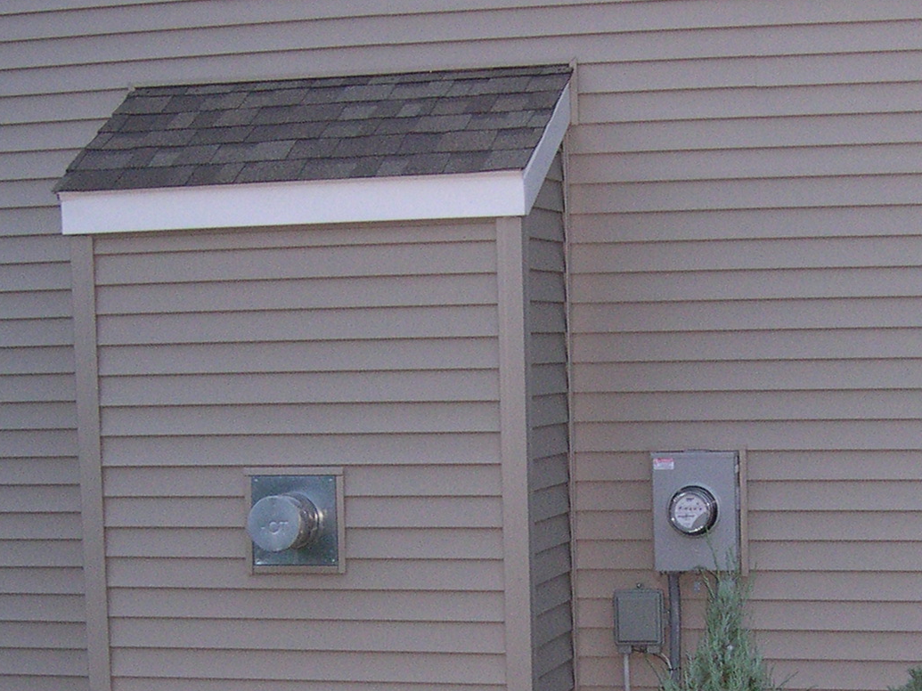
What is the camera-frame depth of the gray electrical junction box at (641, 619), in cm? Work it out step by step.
Edges: (638, 587), (638, 651)
Real size parallel to the image plane ≈ 21.7 cm
Apparent size = 651 − 587 = 64 px
Focal length ≈ 1800 px
Distance from the camera = focal length × real size / apparent size = 1800 × 21.7 / 64 = 610.3 cm
